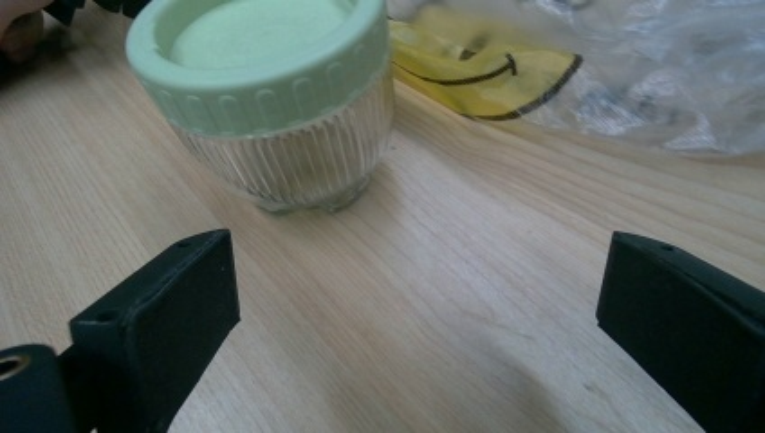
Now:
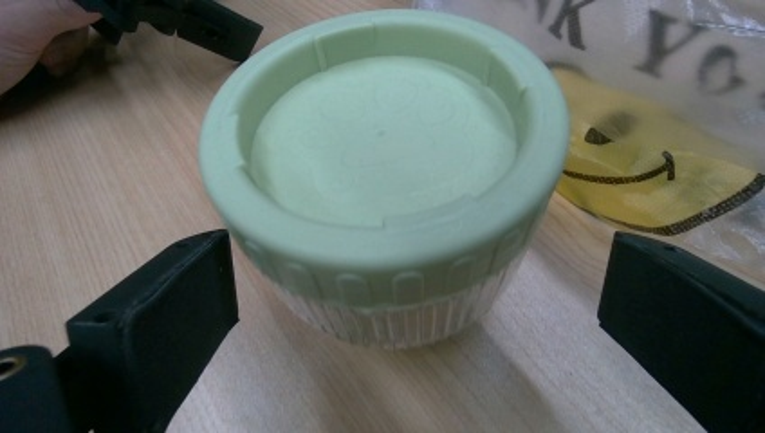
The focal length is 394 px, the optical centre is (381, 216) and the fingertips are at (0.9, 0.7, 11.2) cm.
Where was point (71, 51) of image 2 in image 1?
[29, 38]
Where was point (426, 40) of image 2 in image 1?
out of view
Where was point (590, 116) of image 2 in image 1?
[460, 39]
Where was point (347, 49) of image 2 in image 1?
out of view
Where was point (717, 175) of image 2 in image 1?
[546, 66]
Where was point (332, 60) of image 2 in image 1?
out of view
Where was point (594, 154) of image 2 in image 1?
[458, 63]
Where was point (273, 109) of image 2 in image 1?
[187, 29]
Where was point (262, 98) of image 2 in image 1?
[178, 21]
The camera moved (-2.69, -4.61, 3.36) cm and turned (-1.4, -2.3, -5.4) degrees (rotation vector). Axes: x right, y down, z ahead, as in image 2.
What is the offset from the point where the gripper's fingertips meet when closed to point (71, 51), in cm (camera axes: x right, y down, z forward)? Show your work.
In image 1: (29, 38)
Lens distortion: small
With the camera's turn undone = (29, 38) rotated by (1.4, 2.3, 5.4) degrees = (71, 1)
Parallax in y = 1 - 51 = -50 px
Pixels from centre = 1 - 216 = -215 px
Depth = (focal length * move down - pixels from centre * move ahead) / parallax = (394 * (-4.61) - (-215) * 3.36) / (-50) = (-1816.34 - (-722.4)) / (-50) = -1093.94 / (-50) = 21.9 cm
Right of the camera: about -17.4 cm
Down from the camera: about -9.3 cm
Offset = (right, down, depth) - fingertips = (-17.4, -9.3, 21.9) - (0.9, 0.7, 11.2) = (-18.3, -10.0, 10.7) cm
If I closed now, would that point be between the fingertips? no
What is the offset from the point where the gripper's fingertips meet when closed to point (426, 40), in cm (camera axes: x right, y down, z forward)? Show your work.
In image 1: out of view, so can't triangulate
Depth by eye: about 10.3 cm
Right of the camera = (x - centre x) * depth / focal length = (426 - 381) * 10.3 / 394 = 1.2 cm
Down from the camera = (y - centre y) * depth / focal length = (40 - 216) * 10.3 / 394 = -4.6 cm
Offset = (right, down, depth) - fingertips = (1.2, -4.6, 10.3) - (0.9, 0.7, 11.2) = (0.3, -5.3, -0.9) cm
If I closed now, would that point be between the fingertips? no
